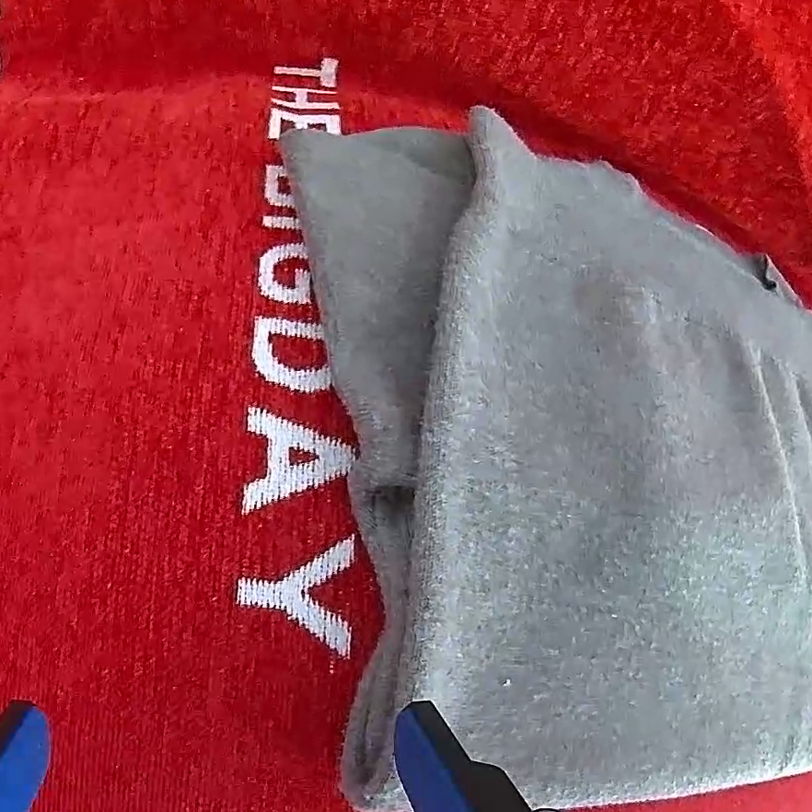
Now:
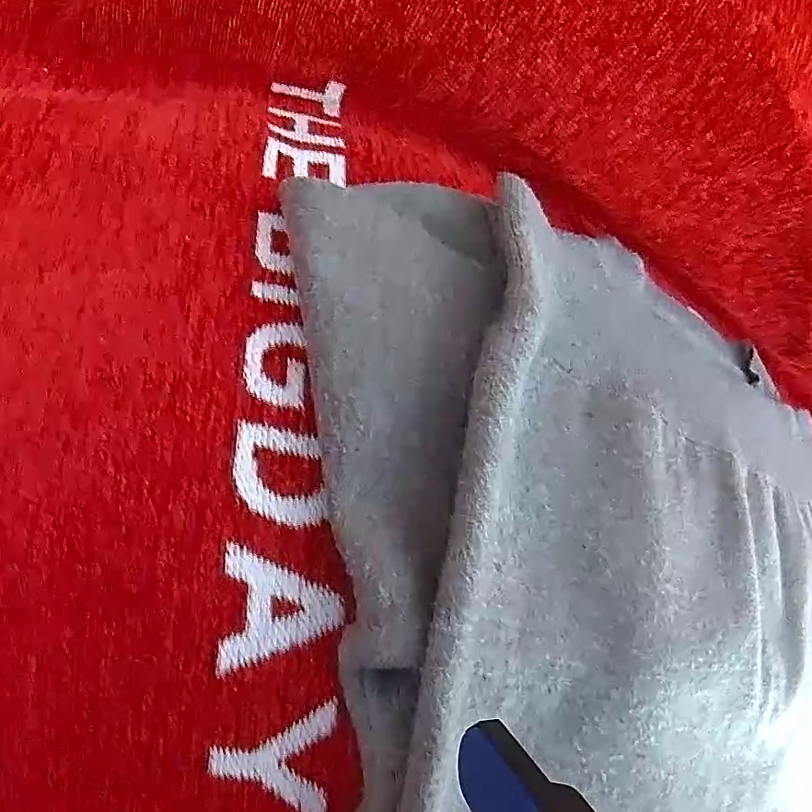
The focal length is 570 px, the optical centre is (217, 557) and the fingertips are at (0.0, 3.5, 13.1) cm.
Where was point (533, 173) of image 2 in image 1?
[514, 111]
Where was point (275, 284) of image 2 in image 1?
[282, 216]
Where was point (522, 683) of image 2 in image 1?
[528, 513]
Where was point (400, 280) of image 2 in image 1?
[385, 196]
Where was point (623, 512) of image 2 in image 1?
[620, 371]
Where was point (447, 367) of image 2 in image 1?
[430, 257]
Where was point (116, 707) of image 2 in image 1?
[155, 545]
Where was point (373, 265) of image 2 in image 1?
[358, 186]
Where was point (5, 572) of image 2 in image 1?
[65, 444]
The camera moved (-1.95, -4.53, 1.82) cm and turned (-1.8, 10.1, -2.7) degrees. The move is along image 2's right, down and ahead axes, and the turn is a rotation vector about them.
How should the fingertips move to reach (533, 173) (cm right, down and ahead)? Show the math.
Match in image 1: (514, 111)
Lens distortion: too large to triangulate
Estimated depth ~ 17.7 cm
Right of the camera ~ 13.7 cm
Down from the camera ~ -16.7 cm
Offset = (right, down, depth) - fingertips = (13.7, -16.7, 17.7) - (0.0, 3.5, 13.1) = (13.7, -20.2, 4.6) cm
Between the fingers? no
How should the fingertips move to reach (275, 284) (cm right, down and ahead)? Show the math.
Match in image 1: (282, 216)
Lens distortion: too large to triangulate
Estimated depth ~ 15.9 cm
Right of the camera ~ 1.8 cm
Down from the camera ~ -8.3 cm
Offset = (right, down, depth) - fingertips = (1.8, -8.3, 15.9) - (0.0, 3.5, 13.1) = (1.8, -11.8, 2.8) cm
Between the fingers? no
